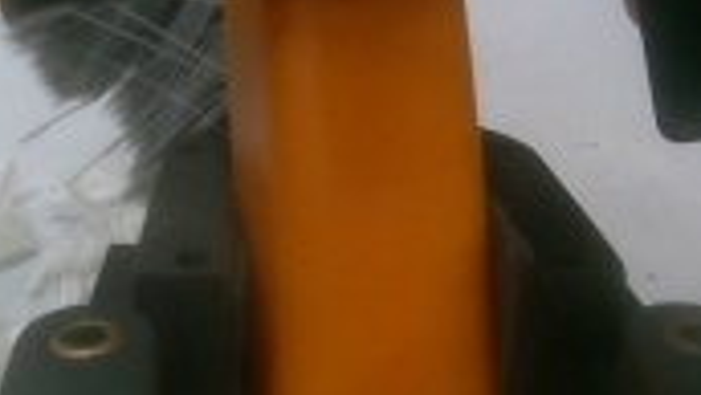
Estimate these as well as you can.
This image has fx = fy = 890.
Prompt: From this vantage point, how far off is the spot at (645, 164)?
1: 0.345m
2: 0.197m
Response: 1

Prompt: From where the camera stands, is the spot at (613, 79) or the spot at (389, 278) closer?
1: the spot at (613, 79)
2: the spot at (389, 278)
Response: 2

Prompt: depth of the spot at (617, 177)
1: 0.336m
2: 1.015m
3: 0.584m
4: 0.194m
Response: 1

Prompt: Is distance camera to the spot at (540, 34) smaller than 0.8m?
1: Yes
2: No
Response: 1

Prompt: Is the spot at (250, 376) in excess of 0.1m from the lens?
1: Yes
2: No
Response: 2

Prompt: How far is the spot at (287, 164) from where the picture was taken?
1: 0.078m
2: 0.159m
Response: 1

Prompt: Find the distance between the spot at (617, 177) and the spot at (287, 164).
1: 0.278m
2: 0.169m
3: 0.456m
4: 0.748m
Response: 1

